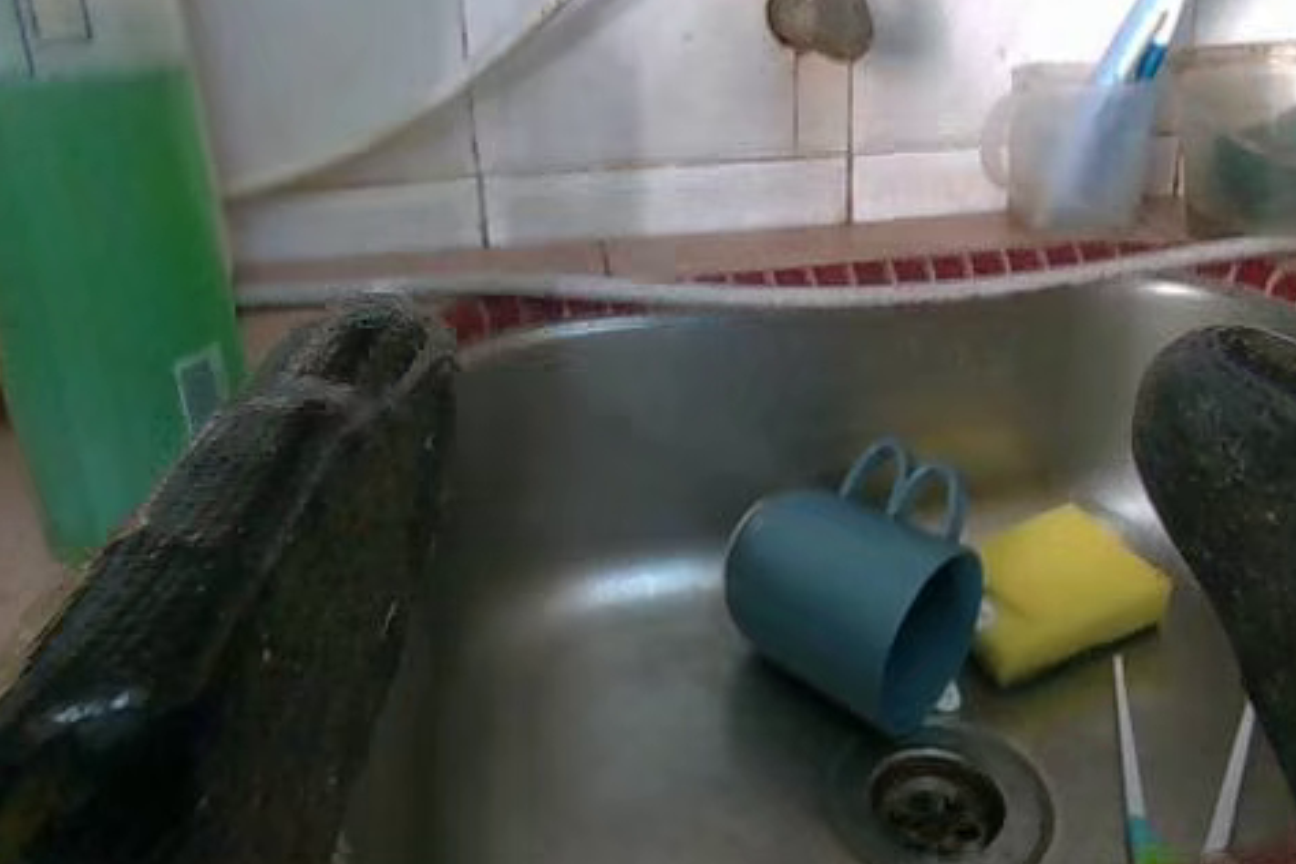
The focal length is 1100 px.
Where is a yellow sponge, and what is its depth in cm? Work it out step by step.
Location: (1070, 586)
Opposite edges: (1033, 518), (1088, 652)
Size in the image = √((1088 - 1033)² + (652 - 518)²) = 145 px
Actual size ≈ 6.9 cm
Depth = focal length · actual size / size in the image = 1100 · 6.9 / 145 = 52.3 cm
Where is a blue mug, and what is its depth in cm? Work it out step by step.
Location: (857, 591)
Opposite edges: (761, 500), (971, 638)
Size in the image = √((971 - 761)² + (638 - 500)²) = 251 px
Actual size ≈ 10.9 cm
Depth = focal length · actual size / size in the image = 1100 · 10.9 / 251 = 47.8 cm
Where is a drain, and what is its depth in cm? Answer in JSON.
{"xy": [950, 799], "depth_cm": 42.7}
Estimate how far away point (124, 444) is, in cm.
28.9
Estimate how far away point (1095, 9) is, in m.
0.576
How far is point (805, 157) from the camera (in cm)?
57.4
